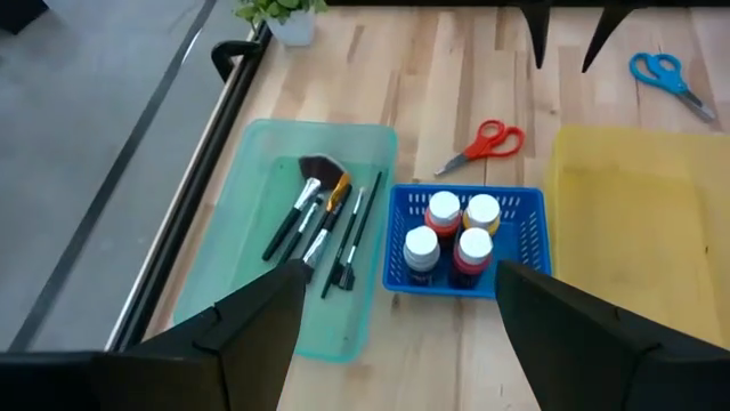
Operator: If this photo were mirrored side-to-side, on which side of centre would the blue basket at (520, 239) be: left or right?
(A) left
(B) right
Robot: A
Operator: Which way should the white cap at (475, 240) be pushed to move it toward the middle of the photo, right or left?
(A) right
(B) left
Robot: B
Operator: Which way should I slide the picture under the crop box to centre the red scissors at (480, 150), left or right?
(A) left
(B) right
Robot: A
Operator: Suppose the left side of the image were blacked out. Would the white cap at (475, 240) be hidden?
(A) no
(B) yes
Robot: A
